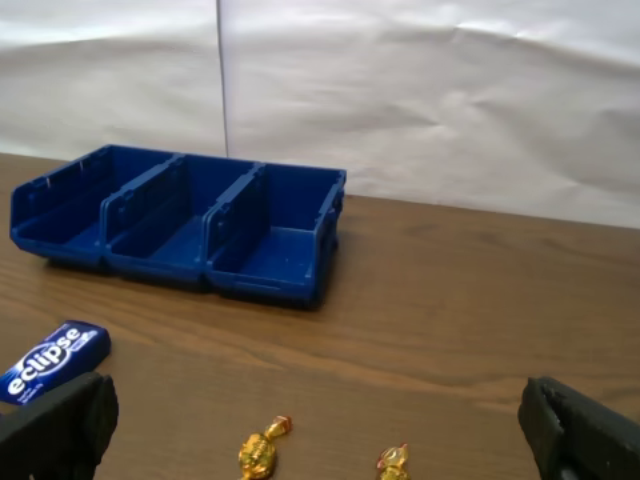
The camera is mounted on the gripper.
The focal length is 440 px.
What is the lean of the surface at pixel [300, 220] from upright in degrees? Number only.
3
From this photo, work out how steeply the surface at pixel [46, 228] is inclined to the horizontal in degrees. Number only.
84
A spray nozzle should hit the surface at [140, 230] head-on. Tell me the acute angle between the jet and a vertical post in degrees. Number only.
84
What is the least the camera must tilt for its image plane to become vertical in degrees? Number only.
30
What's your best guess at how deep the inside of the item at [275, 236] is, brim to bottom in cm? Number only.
8
